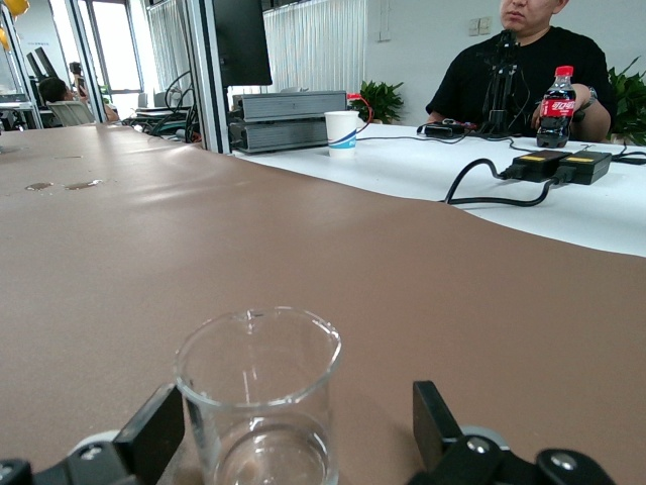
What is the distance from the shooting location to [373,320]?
9.06 inches

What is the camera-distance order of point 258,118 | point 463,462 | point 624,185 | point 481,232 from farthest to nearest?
point 258,118, point 624,185, point 481,232, point 463,462

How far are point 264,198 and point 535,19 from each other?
1.049 m

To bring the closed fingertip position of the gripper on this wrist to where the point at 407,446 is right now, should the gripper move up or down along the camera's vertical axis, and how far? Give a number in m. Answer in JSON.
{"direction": "down", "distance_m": 0.018}

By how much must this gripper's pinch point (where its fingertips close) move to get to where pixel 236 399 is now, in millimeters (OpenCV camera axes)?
(-26, 5, -1)

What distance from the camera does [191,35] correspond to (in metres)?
0.659

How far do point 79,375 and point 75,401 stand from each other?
20mm

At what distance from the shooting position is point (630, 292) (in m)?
0.251

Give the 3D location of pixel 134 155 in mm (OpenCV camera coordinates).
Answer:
(-406, -190, 828)

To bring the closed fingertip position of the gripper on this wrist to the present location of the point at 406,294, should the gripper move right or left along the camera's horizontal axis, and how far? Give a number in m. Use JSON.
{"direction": "right", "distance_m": 0.064}

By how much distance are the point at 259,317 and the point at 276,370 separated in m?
0.026

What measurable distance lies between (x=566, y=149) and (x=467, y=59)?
522mm

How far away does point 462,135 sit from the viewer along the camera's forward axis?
1002 mm

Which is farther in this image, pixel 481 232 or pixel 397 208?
pixel 397 208

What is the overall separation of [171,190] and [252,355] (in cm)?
41.9

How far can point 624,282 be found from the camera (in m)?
0.264

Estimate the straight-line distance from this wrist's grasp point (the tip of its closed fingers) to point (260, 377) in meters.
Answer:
0.020

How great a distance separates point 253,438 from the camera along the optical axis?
14.6 cm

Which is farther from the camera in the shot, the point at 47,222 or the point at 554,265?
the point at 47,222

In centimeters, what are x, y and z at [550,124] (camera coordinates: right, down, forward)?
(47.8, -25.4, 82.2)

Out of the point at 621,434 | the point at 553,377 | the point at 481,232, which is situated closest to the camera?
the point at 621,434

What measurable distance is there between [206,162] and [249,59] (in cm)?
54.9

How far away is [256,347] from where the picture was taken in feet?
0.592

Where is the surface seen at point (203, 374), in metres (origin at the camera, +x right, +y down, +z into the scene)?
(-0.049, 0.053, 0.158)

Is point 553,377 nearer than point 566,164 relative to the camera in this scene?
Yes

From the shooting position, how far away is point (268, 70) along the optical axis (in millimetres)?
1065

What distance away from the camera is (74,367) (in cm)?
19.9
